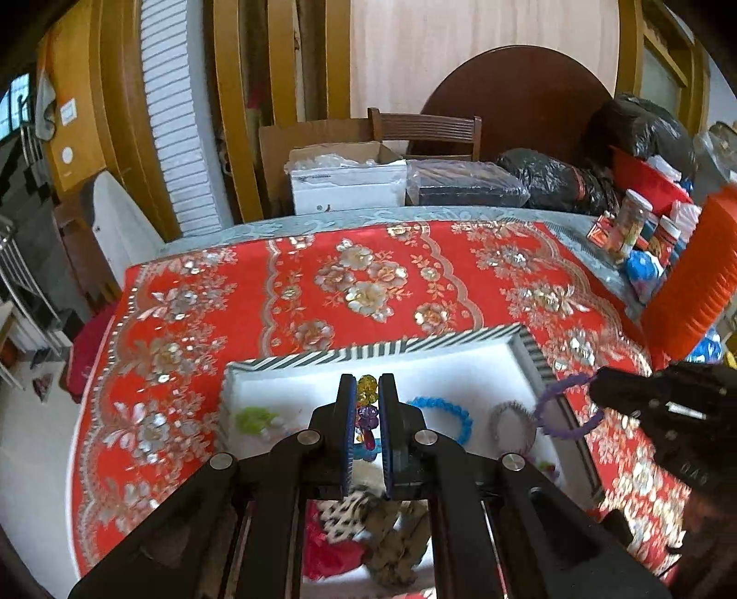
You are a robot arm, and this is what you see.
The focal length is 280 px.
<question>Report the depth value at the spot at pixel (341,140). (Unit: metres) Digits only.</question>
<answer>0.786</answer>
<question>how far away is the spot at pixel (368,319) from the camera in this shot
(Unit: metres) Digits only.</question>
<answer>0.350</answer>
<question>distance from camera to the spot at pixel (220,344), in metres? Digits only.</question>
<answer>0.316</answer>
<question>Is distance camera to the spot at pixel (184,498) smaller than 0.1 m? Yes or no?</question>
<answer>Yes.</answer>
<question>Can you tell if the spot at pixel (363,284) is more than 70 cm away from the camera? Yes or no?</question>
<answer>No.</answer>
